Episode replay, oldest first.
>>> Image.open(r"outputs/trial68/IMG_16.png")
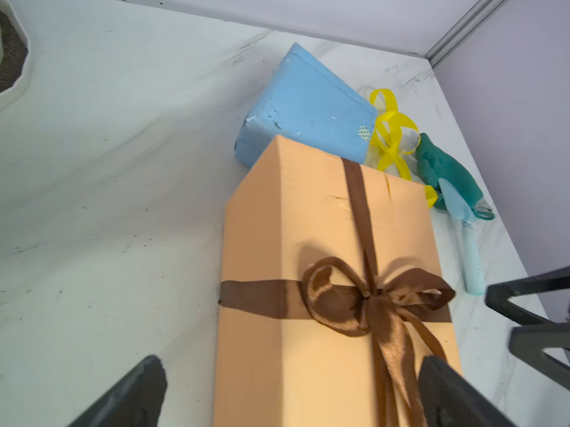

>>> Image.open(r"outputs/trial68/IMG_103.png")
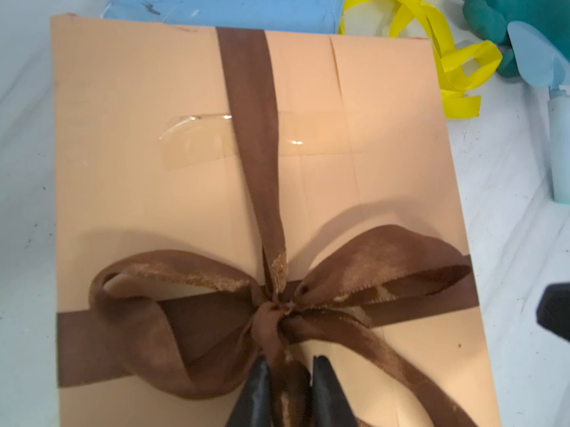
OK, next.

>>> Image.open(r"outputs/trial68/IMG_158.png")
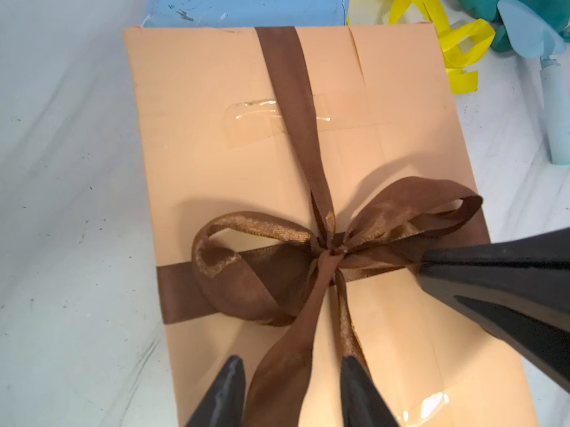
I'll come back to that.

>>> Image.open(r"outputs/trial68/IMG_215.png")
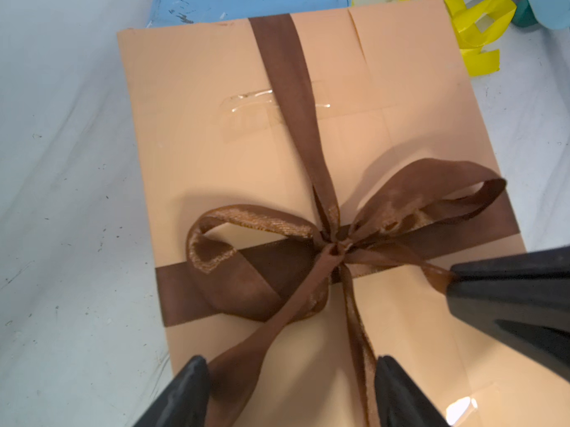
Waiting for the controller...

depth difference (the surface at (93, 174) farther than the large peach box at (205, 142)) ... 133 mm
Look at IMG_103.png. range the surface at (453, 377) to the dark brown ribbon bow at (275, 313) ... 82 mm
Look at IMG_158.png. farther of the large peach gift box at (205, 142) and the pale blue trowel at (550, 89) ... the pale blue trowel
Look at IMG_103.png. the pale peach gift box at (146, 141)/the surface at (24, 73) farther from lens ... the surface at (24, 73)
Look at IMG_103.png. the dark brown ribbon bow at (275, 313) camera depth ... 93 mm
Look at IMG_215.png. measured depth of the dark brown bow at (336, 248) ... 108 mm
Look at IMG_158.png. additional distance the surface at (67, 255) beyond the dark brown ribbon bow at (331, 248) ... 115 mm
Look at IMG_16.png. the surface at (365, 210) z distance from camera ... 219 mm
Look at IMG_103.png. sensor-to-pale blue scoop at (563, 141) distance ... 270 mm
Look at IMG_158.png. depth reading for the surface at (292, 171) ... 125 mm
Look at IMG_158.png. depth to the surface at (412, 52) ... 150 mm
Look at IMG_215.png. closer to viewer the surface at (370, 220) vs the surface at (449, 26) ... the surface at (370, 220)
